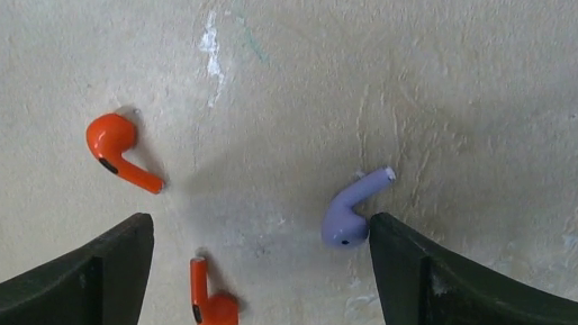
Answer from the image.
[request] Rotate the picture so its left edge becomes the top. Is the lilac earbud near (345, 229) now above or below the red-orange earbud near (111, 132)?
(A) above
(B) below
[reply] B
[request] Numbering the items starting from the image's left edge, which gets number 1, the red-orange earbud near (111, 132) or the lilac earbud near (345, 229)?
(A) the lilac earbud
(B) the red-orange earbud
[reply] B
